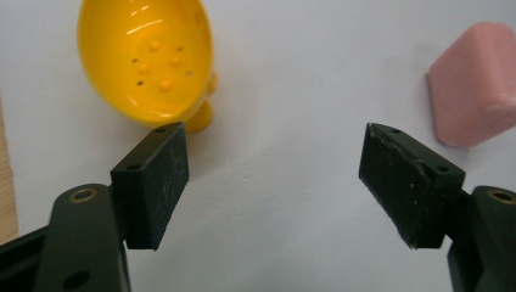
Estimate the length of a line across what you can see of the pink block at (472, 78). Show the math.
Real size ≈ 8.3 cm
Opposite edges: (472, 26), (472, 145)
Size in the image = 145 - 26 = 119 px
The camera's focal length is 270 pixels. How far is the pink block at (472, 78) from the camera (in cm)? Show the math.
Distance = focal length × real size / size in the image = 270 × 8.3 / 119 = 18.8 cm
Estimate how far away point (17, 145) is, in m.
0.17
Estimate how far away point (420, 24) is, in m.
0.26
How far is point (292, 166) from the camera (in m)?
0.18
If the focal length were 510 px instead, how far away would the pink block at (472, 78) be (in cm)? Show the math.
Distance = focal length × real size / size in the image = 510 × 8.3 / 119 = 35.6 cm
